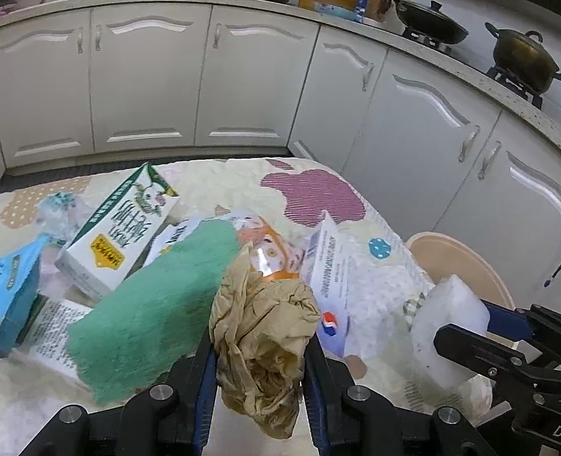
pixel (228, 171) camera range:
37.4 cm
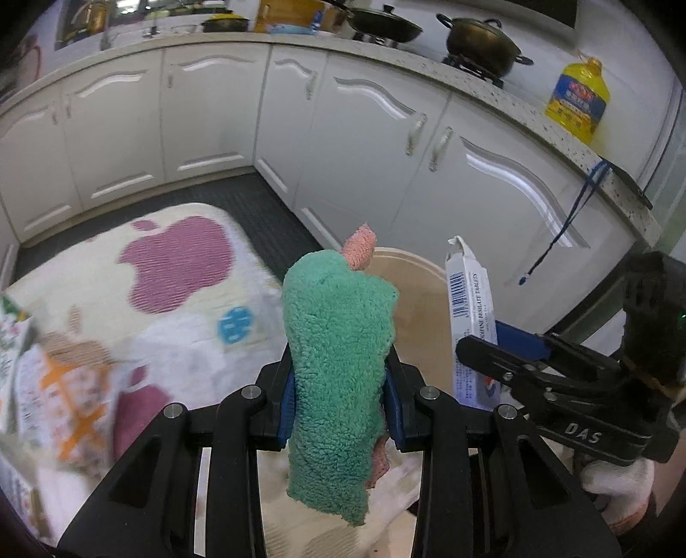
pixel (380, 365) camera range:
9.2 cm
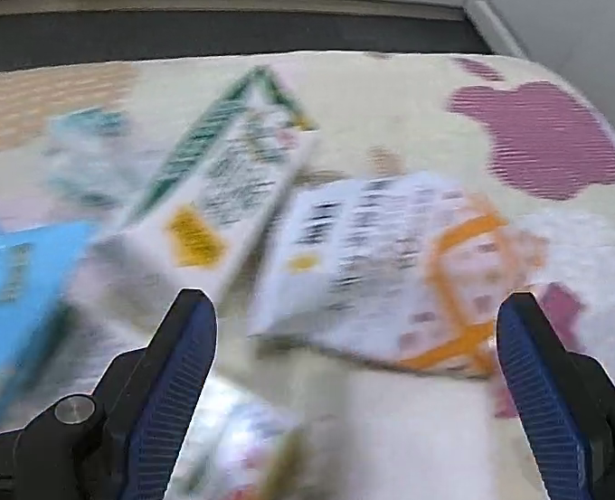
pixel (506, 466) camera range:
21.7 cm
